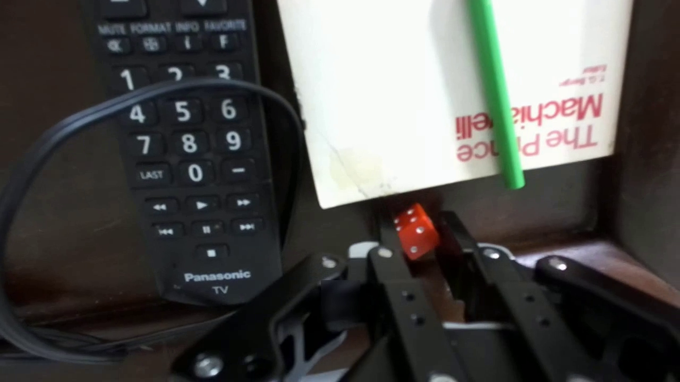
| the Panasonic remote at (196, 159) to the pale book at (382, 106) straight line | 0.07 m |
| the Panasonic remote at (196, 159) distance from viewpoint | 0.13 m |
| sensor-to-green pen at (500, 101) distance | 0.15 m |
